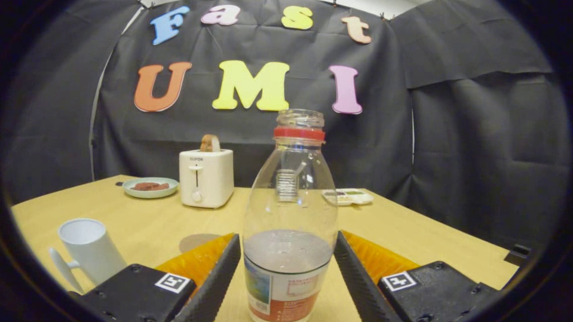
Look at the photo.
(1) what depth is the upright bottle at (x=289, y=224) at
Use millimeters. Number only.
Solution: 107
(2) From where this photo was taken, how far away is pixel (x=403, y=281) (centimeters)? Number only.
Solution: 6.1
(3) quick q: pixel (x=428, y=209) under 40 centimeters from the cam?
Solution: no
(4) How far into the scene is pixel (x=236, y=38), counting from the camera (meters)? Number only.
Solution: 0.813
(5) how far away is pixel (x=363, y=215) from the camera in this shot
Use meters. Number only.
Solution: 0.460
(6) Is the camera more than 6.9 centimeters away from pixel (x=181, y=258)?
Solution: yes
